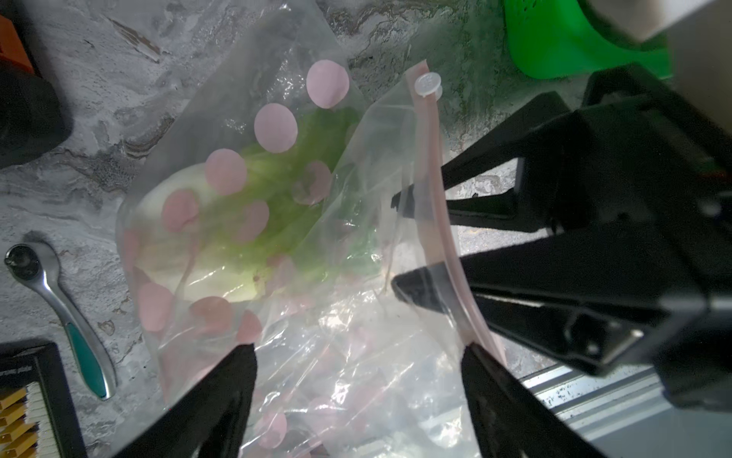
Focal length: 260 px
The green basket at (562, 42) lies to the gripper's right.
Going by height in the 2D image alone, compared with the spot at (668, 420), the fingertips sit higher.
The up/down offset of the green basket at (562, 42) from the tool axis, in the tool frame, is 10.9 cm up.
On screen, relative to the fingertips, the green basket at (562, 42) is higher.
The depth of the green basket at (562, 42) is 17.6 cm.
